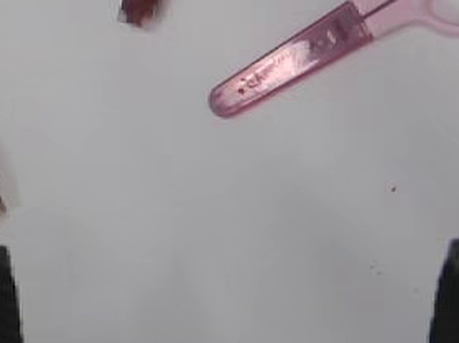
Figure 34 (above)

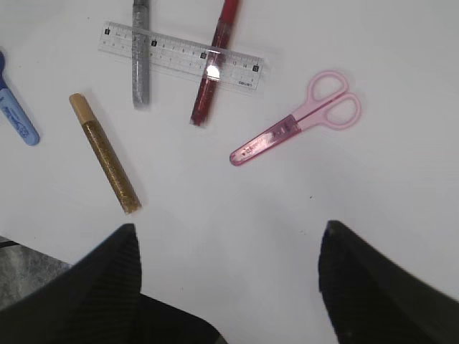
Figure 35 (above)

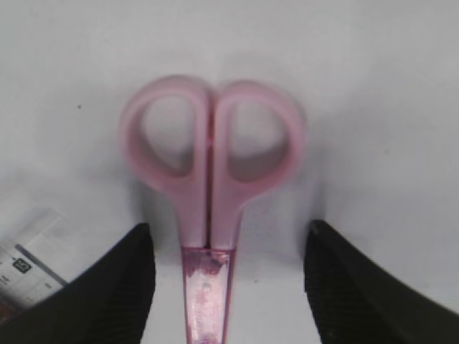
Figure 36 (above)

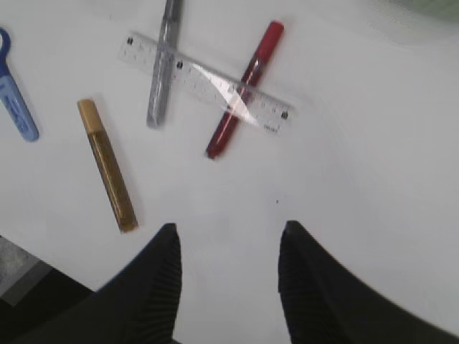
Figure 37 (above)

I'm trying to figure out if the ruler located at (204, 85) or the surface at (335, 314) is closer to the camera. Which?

surface at (335, 314)

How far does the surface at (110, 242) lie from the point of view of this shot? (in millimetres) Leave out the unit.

335

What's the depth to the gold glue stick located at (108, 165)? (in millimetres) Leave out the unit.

320

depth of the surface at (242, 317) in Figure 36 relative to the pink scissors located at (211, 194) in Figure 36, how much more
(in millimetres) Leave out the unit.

24

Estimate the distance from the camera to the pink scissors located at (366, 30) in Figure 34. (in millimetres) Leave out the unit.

308

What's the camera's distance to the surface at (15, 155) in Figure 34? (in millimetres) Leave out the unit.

343

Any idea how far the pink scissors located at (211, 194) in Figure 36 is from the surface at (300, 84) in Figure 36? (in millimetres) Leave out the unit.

44

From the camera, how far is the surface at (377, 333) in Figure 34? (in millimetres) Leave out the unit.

317

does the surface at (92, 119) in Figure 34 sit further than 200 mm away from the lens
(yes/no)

yes

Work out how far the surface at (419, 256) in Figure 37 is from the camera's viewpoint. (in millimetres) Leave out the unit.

288

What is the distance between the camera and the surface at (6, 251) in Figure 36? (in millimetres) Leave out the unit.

113

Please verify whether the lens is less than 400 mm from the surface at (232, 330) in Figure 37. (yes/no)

yes

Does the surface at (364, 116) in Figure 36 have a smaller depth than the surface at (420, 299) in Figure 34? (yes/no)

yes

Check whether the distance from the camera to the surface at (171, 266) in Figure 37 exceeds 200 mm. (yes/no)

no

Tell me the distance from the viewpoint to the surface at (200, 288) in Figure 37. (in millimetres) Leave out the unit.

321

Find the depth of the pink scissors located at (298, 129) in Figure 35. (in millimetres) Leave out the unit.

310

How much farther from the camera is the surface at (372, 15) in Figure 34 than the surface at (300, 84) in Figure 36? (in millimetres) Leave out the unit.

211

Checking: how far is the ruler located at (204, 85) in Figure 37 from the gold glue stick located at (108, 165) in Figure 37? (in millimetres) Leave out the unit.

113

